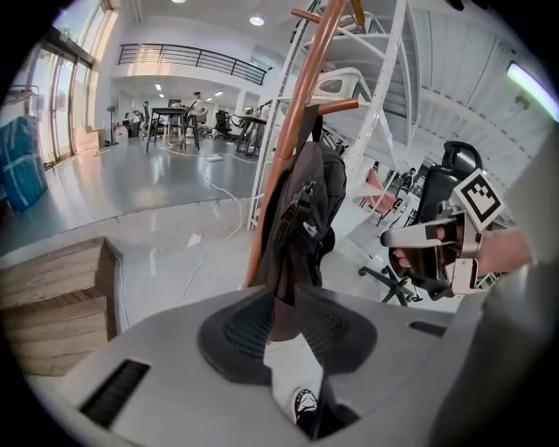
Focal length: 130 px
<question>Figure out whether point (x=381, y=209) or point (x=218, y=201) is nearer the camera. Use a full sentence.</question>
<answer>Comparing how far point (x=218, y=201) and point (x=381, y=209) are from the camera, the nearer is point (x=218, y=201).</answer>
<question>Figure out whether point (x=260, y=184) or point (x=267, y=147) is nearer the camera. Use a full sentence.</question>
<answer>Comparing how far point (x=267, y=147) and point (x=260, y=184) are from the camera, the nearer is point (x=267, y=147).</answer>
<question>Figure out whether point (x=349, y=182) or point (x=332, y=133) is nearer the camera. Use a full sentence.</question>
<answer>Comparing how far point (x=332, y=133) and point (x=349, y=182) are from the camera, the nearer is point (x=349, y=182).</answer>
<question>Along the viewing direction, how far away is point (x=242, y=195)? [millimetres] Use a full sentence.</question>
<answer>The z-distance from the camera to point (x=242, y=195) is 1018 millimetres.</answer>
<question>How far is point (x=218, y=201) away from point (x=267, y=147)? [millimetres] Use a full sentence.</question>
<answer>From point (x=218, y=201) to point (x=267, y=147) it is 497 millimetres.</answer>
